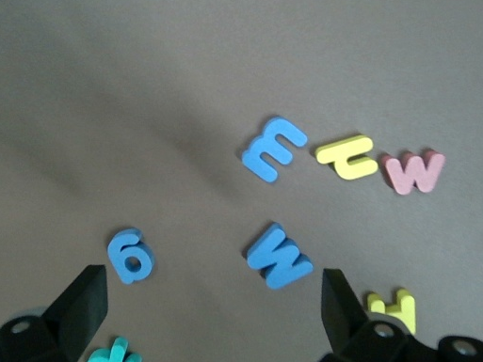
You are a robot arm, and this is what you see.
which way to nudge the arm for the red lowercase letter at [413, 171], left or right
right

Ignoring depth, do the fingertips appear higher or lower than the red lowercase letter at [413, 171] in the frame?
lower

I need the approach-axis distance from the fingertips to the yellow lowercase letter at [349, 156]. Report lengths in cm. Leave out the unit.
5.7

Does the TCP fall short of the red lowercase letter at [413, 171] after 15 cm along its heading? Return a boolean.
false

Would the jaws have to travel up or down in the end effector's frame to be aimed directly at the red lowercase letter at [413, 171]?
up

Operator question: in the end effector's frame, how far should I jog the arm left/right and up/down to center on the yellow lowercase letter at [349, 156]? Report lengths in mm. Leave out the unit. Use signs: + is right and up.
[+76, +52]

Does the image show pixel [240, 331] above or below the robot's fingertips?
below

